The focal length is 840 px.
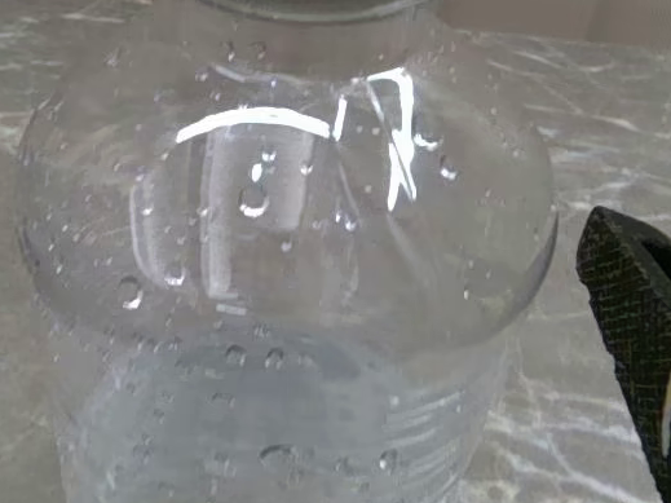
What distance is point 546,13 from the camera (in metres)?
0.439

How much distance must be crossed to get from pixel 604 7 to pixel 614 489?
0.270m

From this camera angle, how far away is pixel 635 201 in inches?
13.78

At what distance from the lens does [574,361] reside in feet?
0.923

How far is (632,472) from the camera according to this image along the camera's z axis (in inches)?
9.94

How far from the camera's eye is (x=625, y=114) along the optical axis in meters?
0.398

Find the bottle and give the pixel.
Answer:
(273, 415)

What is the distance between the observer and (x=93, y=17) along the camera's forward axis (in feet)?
1.378

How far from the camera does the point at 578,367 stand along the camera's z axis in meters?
0.279

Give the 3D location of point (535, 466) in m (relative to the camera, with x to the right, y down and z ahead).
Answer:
(0.056, 0.061, 0.249)

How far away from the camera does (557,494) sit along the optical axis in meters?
0.243

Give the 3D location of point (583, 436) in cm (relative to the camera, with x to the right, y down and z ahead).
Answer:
(7.1, 5.4, 25.9)
